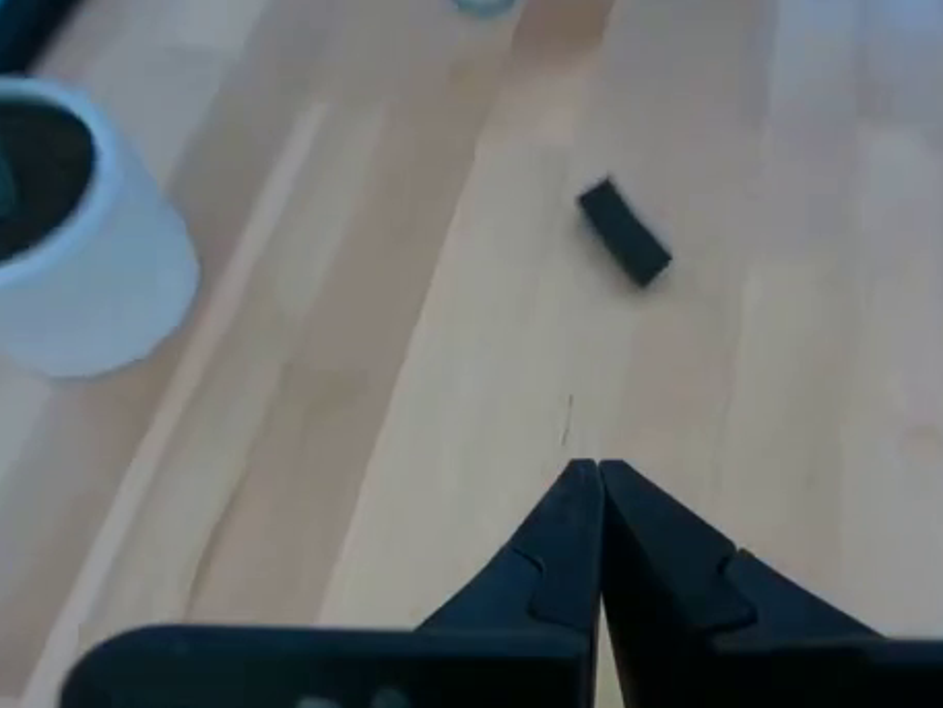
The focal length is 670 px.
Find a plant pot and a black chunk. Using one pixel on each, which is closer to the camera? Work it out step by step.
Plant pot: pixel (79, 304), depth ≈ 24.3 cm
Black chunk: pixel (628, 240), depth ≈ 29.6 cm
Depths: 24.3 < 29.6
Answer: plant pot
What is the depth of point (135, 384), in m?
0.281
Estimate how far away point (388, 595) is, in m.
0.250
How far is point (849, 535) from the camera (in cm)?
26.3
